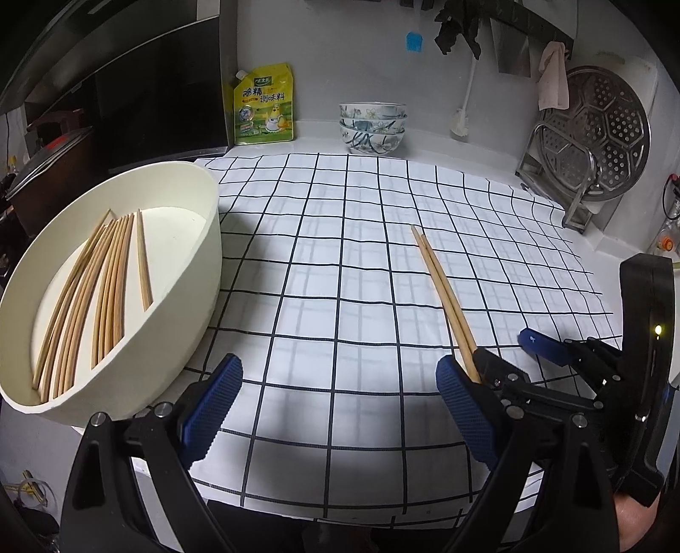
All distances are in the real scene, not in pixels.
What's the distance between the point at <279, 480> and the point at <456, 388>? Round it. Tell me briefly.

Somewhere around 11 cm.

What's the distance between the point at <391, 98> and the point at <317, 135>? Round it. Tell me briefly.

Somewhere around 18 cm.

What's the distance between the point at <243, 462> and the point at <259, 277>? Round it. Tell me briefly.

Somewhere around 15 cm.

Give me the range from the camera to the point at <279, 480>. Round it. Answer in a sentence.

That's 12 cm.

